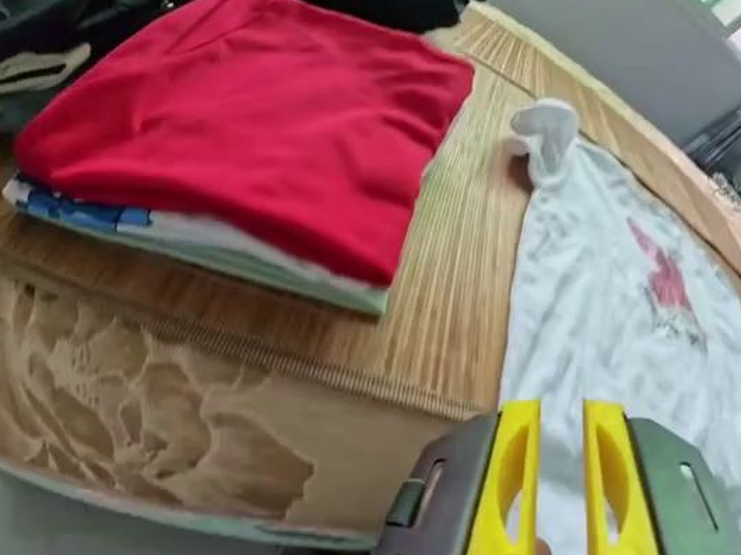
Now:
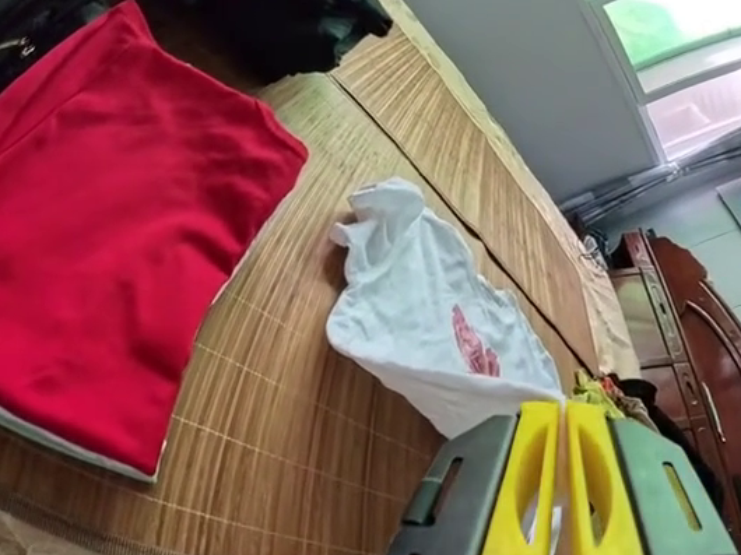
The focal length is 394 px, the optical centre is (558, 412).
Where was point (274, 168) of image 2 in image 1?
[449, 76]
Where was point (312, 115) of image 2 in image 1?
hidden
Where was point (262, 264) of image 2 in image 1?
[452, 166]
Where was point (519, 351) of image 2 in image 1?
[693, 261]
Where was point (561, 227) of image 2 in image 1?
[689, 167]
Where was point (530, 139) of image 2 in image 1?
[631, 95]
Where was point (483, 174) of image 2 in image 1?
[607, 118]
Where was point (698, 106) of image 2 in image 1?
out of view
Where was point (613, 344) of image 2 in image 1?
out of view
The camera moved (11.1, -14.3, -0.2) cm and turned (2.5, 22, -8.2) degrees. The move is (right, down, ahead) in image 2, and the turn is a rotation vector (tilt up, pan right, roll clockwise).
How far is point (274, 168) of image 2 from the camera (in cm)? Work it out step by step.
Match in image 1: (449, 76)
Lens distortion: too large to triangulate
Depth ~ 32.1 cm
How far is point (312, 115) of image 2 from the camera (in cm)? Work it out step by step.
Match in image 1: hidden, so can't triangulate
Depth ~ 49.5 cm
